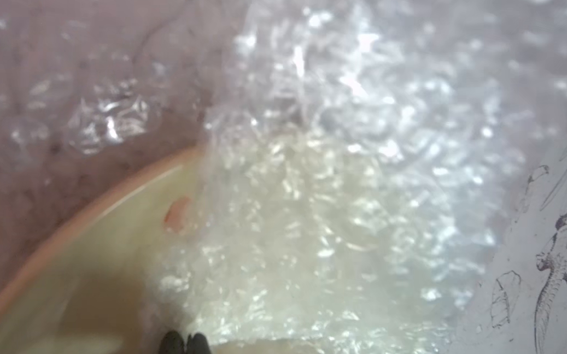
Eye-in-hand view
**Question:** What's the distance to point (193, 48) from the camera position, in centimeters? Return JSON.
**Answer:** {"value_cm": 7.8}

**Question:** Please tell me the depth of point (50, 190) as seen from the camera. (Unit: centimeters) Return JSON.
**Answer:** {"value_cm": 6.6}

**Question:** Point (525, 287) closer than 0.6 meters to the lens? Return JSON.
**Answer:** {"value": true}

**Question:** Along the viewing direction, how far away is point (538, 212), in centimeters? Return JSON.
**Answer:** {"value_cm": 25.4}

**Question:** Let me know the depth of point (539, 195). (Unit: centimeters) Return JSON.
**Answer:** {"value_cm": 24.8}

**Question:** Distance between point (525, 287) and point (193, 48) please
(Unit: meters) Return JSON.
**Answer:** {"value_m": 0.270}

